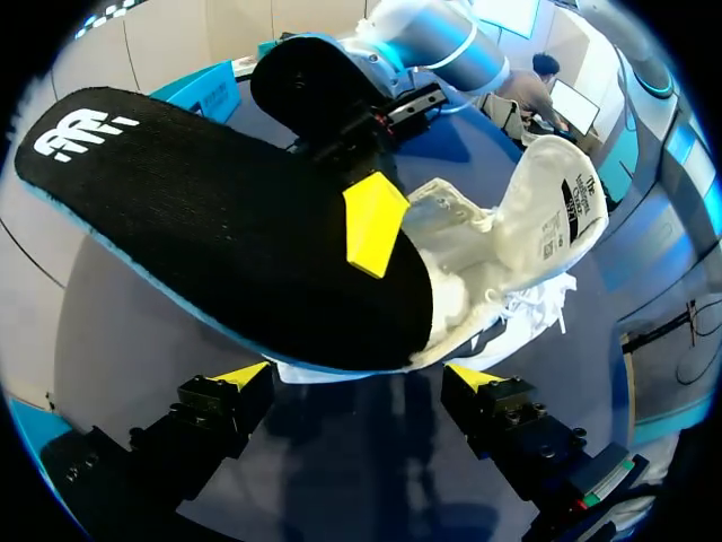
[request] Which of these two is further from the camera: the spot at pixel (230,181), the spot at pixel (341,260)?
[reply] The spot at pixel (341,260).
[request] Does the spot at pixel (253,242) fall at a range of less than 0.038 m from the camera? (yes/no)
[reply] No.
[request] Depth to the spot at pixel (548,203), please. Give it in m. Roughly is fine.
[reply] ~0.09 m.
[request] How far back from the spot at pixel (253,375) is the spot at pixel (449,444) along the optical axis, in m? Roughly is fine.
[reply] ~0.07 m.
[request] The spot at pixel (387,407) is how far from the camera, in m? Roughly is fine.
[reply] ~0.17 m.
